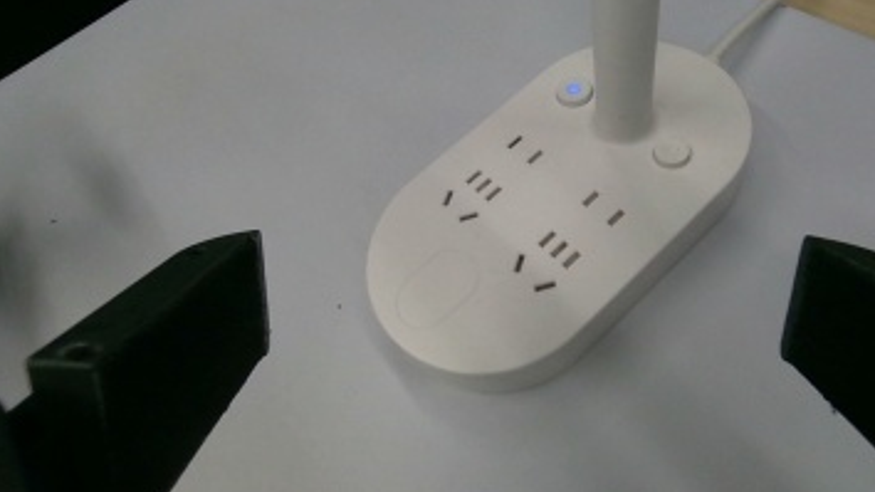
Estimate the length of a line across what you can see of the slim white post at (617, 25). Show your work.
Actual size ≈ 2.0 cm
Opposite edges: (594, 25), (656, 25)
Size in the image = 656 - 594 = 62 px
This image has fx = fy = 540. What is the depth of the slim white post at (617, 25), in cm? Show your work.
Depth = focal length * actual size / size in the image = 540 * 2.0 / 62 = 17.4 cm
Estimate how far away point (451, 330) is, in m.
0.20
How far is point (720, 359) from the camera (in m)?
0.20
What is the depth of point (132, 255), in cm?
29.7
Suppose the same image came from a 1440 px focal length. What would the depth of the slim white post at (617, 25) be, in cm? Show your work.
Depth = focal length * actual size / size in the image = 1440 * 2.0 / 62 = 46.5 cm
